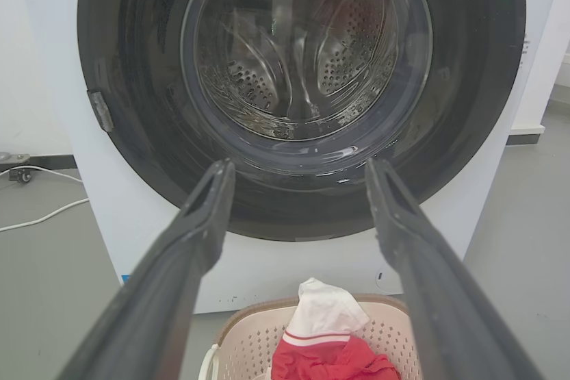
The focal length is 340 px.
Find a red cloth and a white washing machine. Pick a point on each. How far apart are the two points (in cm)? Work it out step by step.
Red cloth: at (328, 369), depth ≈ 46.1 cm
White washing machine: at (289, 42), depth ≈ 44.9 cm
Offset across the image ≈ 45.0 cm
Depth offset = 46.1 − 44.9 = 1.2 cm
Total distance = √(offset across the image² + depth offset²) = √(45.0² + 1.2²) = 45.0 cm
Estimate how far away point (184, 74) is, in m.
0.408
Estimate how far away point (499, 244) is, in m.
0.824
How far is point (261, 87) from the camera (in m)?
0.475
